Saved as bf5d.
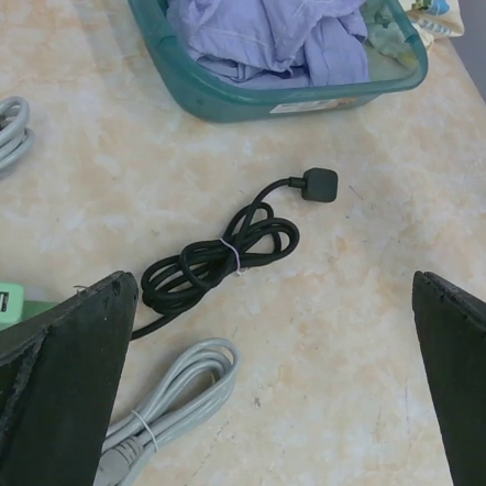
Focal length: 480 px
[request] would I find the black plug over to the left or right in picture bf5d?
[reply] right
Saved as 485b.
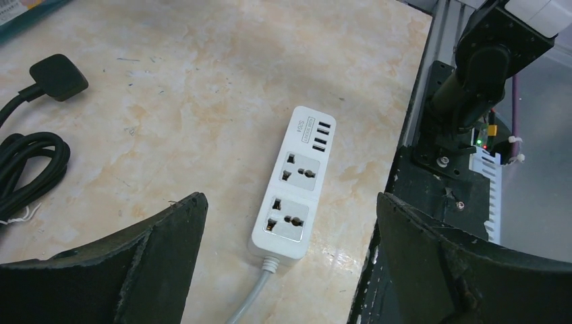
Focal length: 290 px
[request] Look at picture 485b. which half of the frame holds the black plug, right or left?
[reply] left
